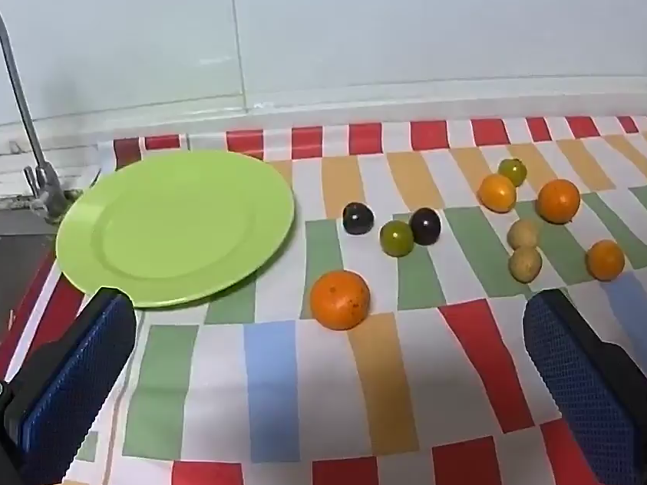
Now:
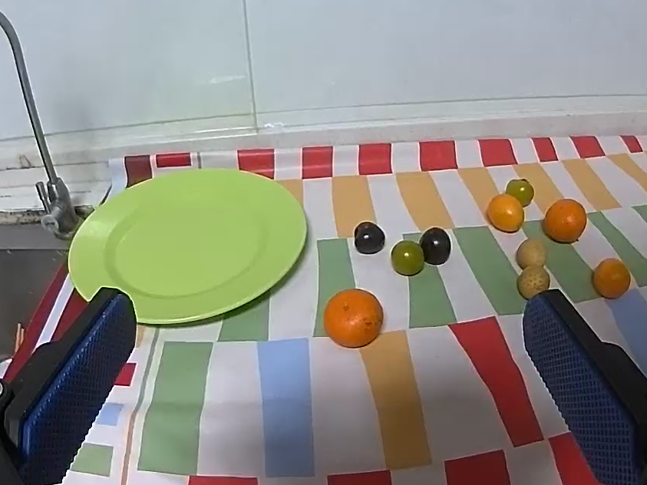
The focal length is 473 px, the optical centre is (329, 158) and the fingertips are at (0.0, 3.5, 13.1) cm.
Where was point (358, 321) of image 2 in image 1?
[345, 303]
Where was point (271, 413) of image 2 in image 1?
[256, 397]
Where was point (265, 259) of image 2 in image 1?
[252, 241]
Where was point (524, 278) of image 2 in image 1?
[516, 259]
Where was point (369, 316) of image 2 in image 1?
[356, 298]
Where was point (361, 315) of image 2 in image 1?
[348, 297]
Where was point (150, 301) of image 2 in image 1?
[137, 284]
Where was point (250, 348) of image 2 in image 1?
[236, 330]
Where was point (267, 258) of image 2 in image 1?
[254, 239]
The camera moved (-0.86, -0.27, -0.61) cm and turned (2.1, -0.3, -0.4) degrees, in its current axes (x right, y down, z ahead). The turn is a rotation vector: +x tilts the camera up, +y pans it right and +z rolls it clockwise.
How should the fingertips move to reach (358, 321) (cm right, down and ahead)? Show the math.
Same point in image 1: (345, 303)
Lens distortion: too large to triangulate
Depth by eye ≈ 30.3 cm
Right of the camera ≈ 1.9 cm
Down from the camera ≈ 10.9 cm
From the fingertips = (right, down, depth) - fingertips = (1.9, 10.9, 30.3) - (0.0, 3.5, 13.1) = (1.9, 7.4, 17.2) cm
Between the fingers? no
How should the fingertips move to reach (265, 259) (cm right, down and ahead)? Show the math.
Same point in image 1: (252, 241)
Lens distortion: small
With the camera's turn undone = (252, 241) rotated by (-2.1, 0.3, 0.4) degrees = (253, 258)
Shift in x = 253 - 265 = -12 px
Pixels from centre = 253 - 329 = -76 px
Depth = (focal length · move right - pixels from centre · move ahead) / shift = (473 · (-0.86) - (-76) · (-0.61)) / (-12) = (-406.78 - 46.36) / (-12) = -453.14 / (-12) = 37.8 cm
Right of the camera ≈ -5.3 cm
Down from the camera ≈ 8.3 cm
From the fingertips = (right, down, depth) - fingertips = (-5.3, 8.3, 37.8) - (0.0, 3.5, 13.1) = (-5.3, 4.8, 24.7) cm
Between the fingers? no
